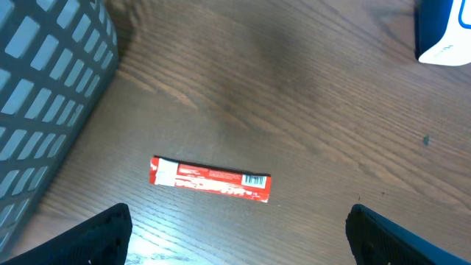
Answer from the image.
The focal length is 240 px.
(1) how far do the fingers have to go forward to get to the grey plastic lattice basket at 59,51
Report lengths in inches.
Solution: Around 5.3 inches to go.
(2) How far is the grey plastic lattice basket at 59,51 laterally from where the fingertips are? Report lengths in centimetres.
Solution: For the grey plastic lattice basket at 59,51: 14.6 centimetres left.
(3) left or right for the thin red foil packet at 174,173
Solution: Left.
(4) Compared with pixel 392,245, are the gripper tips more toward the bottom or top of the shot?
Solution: The gripper tips are nearer the top of the shot than pixel 392,245.
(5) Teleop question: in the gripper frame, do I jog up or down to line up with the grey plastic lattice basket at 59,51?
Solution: In the end effector's frame, the vertical direction toward the grey plastic lattice basket at 59,51 is up.
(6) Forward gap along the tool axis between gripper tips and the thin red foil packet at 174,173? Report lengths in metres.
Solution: Something like 0.186 metres.
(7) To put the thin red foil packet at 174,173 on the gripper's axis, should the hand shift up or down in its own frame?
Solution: In the gripper's frame, the vertical direction toward the thin red foil packet at 174,173 is down.
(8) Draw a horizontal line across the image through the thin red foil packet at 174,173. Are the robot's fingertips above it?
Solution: No.
